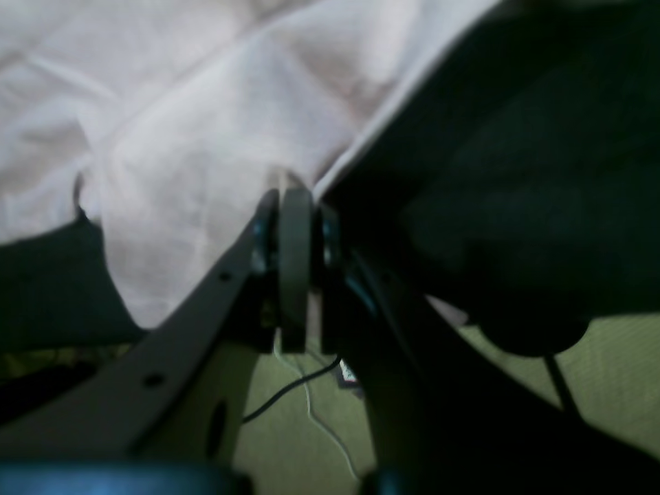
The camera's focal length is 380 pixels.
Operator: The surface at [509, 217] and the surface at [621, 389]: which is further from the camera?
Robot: the surface at [621, 389]
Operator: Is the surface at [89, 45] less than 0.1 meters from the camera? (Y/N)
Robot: N
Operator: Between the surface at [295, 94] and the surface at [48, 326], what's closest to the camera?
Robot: the surface at [295, 94]
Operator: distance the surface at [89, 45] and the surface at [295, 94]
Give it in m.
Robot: 0.112 meters
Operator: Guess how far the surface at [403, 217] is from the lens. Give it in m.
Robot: 0.145 meters
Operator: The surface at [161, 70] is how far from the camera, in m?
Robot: 0.156 meters
